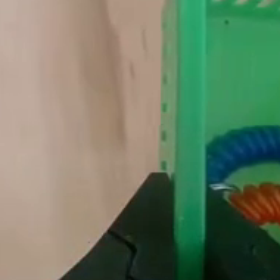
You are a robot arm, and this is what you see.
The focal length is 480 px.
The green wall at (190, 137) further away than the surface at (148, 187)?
nope
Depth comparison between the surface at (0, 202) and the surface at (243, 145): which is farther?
the surface at (0, 202)
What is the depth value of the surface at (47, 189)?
256 mm
